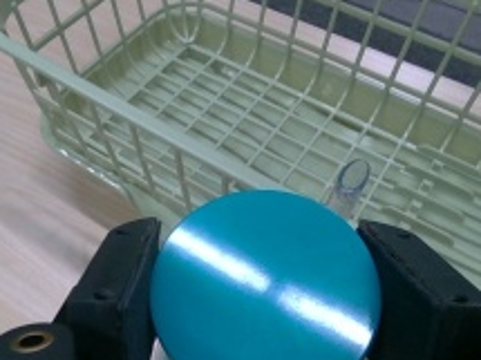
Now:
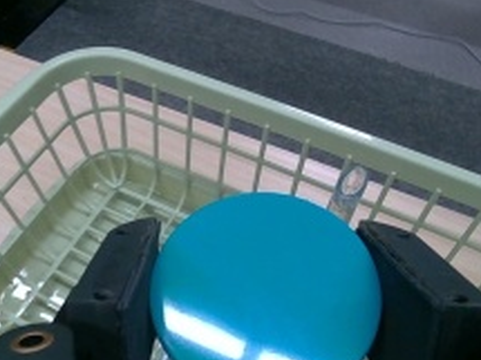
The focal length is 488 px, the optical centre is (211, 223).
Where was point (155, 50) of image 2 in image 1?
hidden
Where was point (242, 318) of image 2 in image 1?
moved
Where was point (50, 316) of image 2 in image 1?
[117, 142]
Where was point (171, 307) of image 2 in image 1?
moved
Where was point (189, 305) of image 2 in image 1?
moved
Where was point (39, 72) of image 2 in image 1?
out of view
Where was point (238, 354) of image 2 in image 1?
moved
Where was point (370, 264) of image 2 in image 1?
on the gripper
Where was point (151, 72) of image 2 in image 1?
out of view
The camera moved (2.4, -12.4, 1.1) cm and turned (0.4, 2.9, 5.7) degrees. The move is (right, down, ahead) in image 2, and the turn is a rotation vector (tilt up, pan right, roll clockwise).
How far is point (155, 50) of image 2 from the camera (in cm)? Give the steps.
In image 1: hidden, so can't triangulate
Estimated depth ≈ 153.7 cm
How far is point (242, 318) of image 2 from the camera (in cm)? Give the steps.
In image 1: it moved, so can't triangulate
Estimated depth ≈ 7.8 cm
